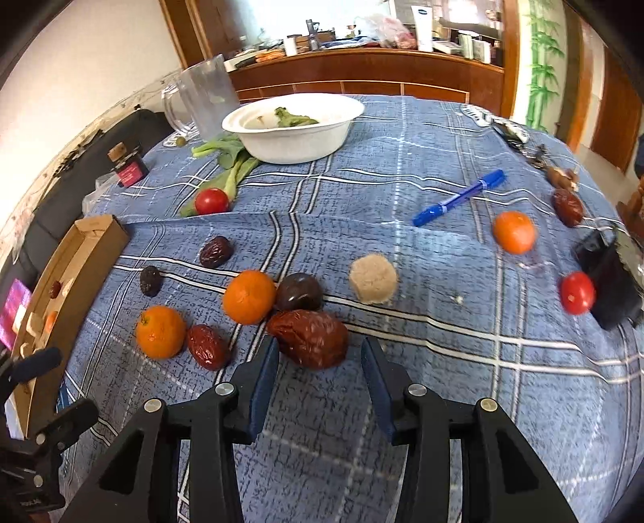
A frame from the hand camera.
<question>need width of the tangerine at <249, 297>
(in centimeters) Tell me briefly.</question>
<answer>About 2.7cm.</answer>
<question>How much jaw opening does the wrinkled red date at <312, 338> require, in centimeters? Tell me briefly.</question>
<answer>It's about 3.7cm across.</answer>
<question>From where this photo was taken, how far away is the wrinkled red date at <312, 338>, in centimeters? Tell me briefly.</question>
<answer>Roughly 11.3cm.</answer>
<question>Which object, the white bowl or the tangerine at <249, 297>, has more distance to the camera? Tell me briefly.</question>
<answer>It's the white bowl.</answer>
